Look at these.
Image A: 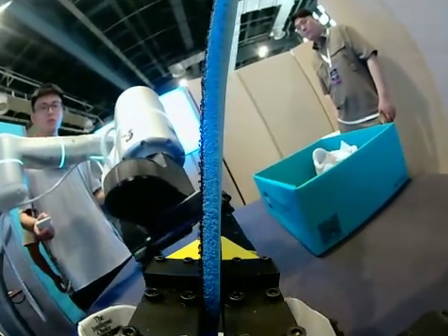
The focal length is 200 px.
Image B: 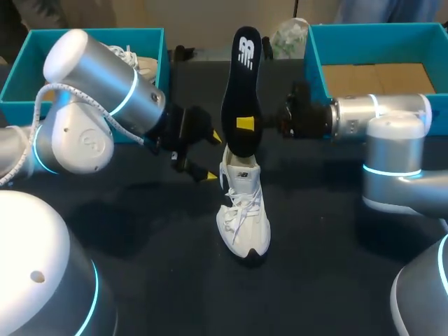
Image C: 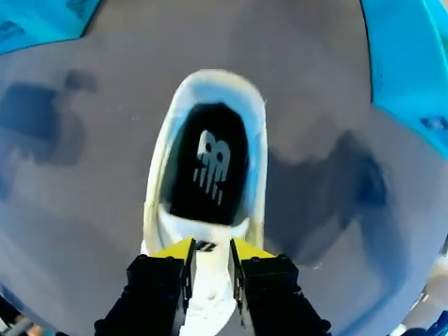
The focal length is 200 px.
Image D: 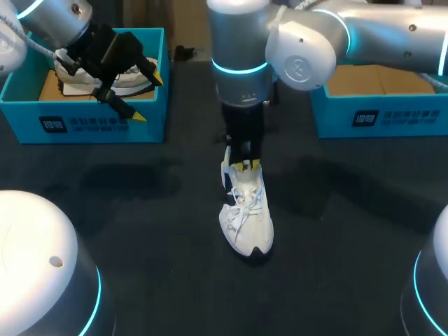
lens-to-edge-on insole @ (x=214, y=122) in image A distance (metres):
0.066
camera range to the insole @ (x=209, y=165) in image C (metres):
0.165
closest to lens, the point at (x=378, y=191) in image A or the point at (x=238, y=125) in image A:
point at (x=378, y=191) in image A
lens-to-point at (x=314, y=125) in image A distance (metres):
2.186
